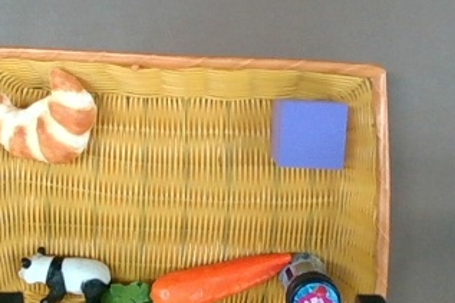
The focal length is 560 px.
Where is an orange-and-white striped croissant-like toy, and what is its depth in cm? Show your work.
Position in the image: (49, 131)
Opposite edges: (0, 143), (93, 100)
Size in pixels = √((93 − 0)² + (143 − 100)²) = 102 px
True size ≈ 9.7 cm
Depth = focal length × true size / size in pixels = 560 × 9.7 / 102 = 53.3 cm
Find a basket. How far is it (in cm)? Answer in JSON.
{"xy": [177, 185], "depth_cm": 57.2}
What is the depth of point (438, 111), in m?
0.580
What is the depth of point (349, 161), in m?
0.551
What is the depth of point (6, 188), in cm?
55.8
